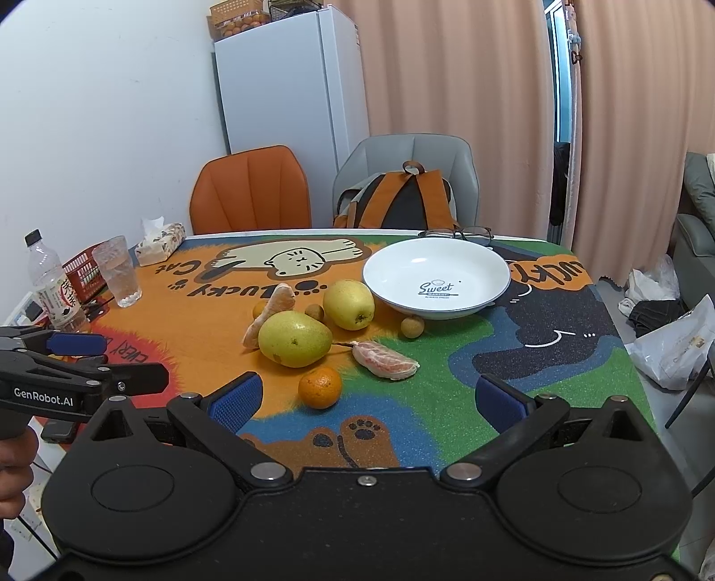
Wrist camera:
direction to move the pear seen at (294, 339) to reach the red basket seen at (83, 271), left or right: left
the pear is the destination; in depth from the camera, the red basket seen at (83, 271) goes closer
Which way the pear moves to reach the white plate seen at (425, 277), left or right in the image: right.
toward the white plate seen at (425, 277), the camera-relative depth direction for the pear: farther
